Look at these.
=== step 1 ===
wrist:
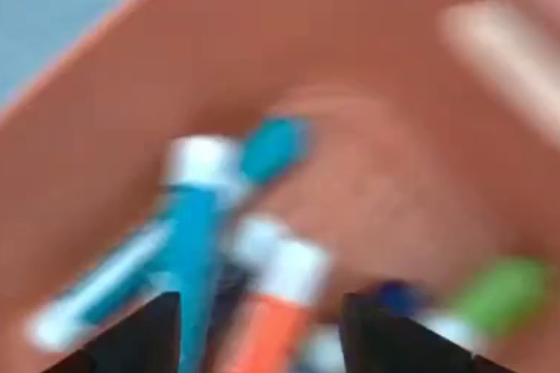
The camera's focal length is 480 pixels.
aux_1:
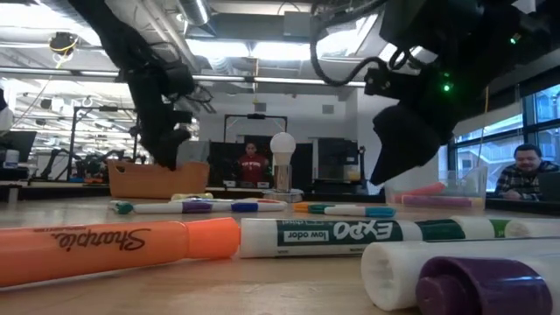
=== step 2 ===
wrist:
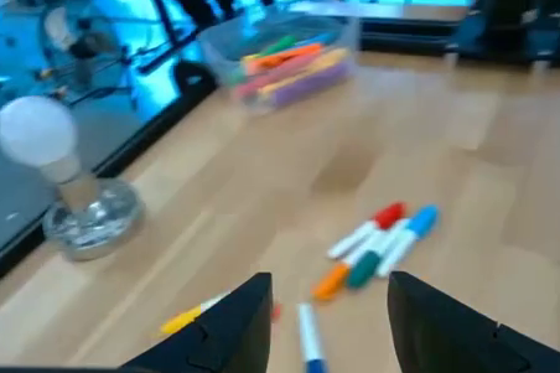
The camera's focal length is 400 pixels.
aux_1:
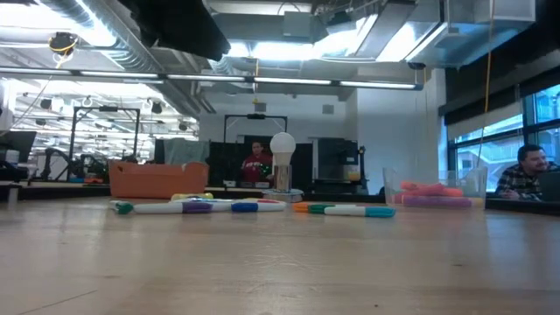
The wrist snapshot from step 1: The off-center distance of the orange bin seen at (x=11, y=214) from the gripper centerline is 3 inches left.
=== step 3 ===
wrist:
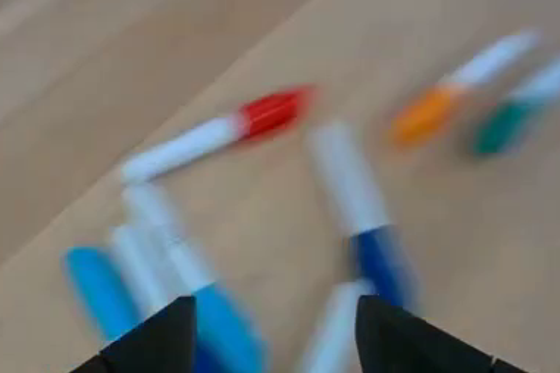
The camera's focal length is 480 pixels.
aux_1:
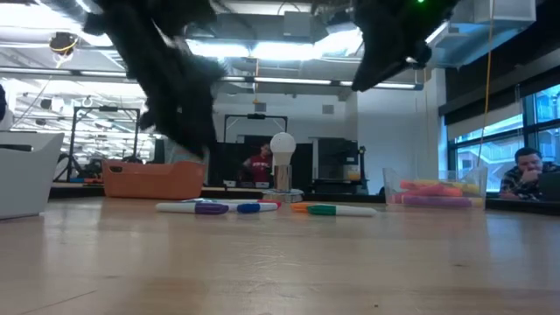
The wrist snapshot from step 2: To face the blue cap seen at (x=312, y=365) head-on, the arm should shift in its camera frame down.
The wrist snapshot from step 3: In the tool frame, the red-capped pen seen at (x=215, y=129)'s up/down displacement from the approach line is 1 inch up.
